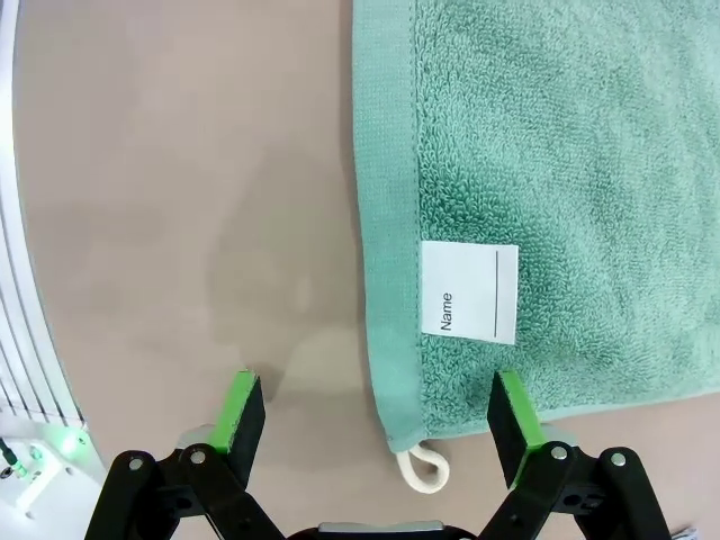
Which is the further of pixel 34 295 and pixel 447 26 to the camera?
pixel 34 295

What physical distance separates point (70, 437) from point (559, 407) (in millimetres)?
428

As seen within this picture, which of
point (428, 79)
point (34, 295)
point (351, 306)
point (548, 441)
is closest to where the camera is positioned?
point (548, 441)

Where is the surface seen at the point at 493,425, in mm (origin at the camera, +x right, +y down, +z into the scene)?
(44, 50, 126)

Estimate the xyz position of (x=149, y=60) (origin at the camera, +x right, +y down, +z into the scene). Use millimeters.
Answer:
(-70, -71, 109)

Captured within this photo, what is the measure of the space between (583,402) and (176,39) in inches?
8.23

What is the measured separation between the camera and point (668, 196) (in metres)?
0.127

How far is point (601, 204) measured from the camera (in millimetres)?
128

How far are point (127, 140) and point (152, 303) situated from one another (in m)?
0.059

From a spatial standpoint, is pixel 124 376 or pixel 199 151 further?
pixel 124 376

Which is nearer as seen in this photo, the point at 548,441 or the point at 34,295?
the point at 548,441

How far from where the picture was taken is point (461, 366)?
143mm

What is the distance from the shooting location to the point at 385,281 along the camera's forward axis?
134mm

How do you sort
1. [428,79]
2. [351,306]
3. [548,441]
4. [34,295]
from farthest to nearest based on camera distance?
[34,295]
[351,306]
[428,79]
[548,441]

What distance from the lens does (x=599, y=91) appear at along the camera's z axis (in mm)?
115

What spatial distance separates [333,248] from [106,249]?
8.4cm

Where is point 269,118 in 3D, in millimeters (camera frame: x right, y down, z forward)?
(-29, -48, 117)

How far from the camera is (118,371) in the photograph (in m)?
0.146

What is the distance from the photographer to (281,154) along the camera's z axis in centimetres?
12.1

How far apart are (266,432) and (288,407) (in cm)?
1.7

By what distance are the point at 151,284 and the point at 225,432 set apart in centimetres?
6.4

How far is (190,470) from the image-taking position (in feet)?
0.278

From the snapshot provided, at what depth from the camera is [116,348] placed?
0.467ft
